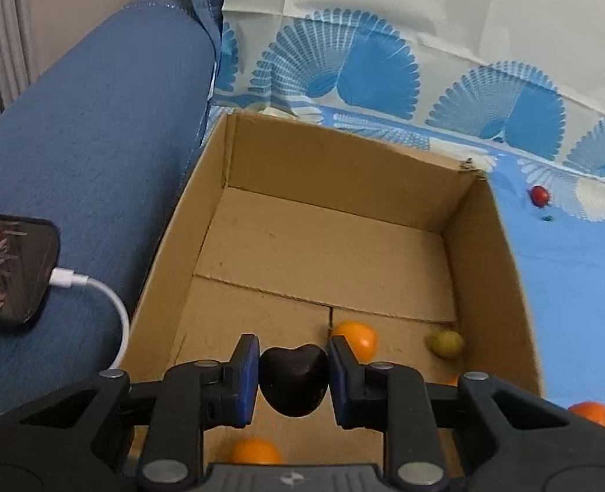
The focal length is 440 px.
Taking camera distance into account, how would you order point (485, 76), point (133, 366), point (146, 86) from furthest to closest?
point (485, 76), point (146, 86), point (133, 366)

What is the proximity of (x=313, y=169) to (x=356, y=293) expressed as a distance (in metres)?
0.14

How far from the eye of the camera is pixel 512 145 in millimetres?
696

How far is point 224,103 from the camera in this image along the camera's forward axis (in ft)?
2.09

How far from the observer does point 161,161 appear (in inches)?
15.32

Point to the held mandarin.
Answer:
(594, 415)

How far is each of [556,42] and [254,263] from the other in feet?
2.02

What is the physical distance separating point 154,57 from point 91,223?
268mm

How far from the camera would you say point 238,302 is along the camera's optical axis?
39.5 centimetres

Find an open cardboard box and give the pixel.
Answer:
[336, 166]

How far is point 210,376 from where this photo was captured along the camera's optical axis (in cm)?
10.0

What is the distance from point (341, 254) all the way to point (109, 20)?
1.467 feet

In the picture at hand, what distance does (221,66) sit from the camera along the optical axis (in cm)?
60.8

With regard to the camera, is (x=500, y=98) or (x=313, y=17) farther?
(x=500, y=98)

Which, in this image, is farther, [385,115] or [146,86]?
[385,115]

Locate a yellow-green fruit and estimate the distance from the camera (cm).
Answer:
(445, 344), 38.6 cm

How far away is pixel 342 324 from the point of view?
0.37 m

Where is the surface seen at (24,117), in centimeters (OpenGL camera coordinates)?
(-25.1, 11.6, -32.3)

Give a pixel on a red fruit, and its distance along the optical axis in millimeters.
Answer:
(538, 196), 616 millimeters

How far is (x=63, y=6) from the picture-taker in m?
0.72

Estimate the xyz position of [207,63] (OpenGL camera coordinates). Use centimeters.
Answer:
(-12.9, 24.8, -54.6)
